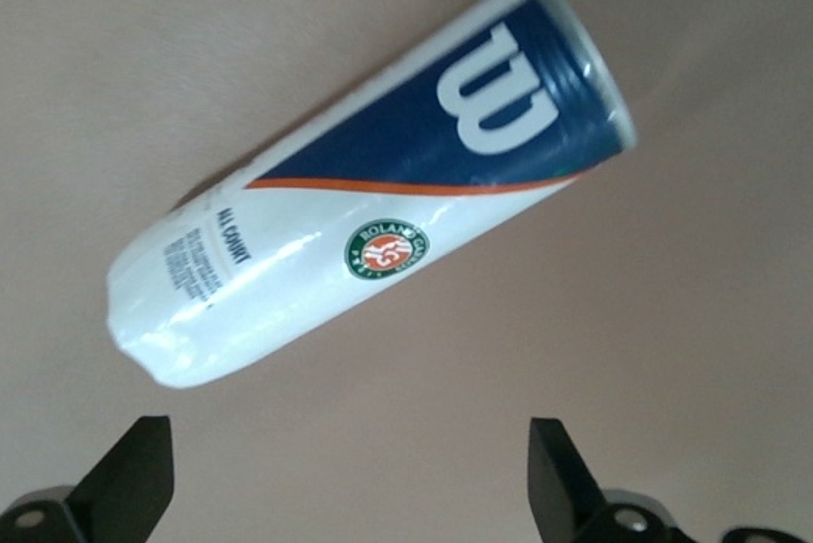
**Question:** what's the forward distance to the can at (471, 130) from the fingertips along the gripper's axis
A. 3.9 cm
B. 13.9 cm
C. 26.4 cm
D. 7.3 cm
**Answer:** A. 3.9 cm

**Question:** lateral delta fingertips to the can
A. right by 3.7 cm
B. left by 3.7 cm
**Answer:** A. right by 3.7 cm

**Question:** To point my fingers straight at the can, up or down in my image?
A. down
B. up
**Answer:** B. up

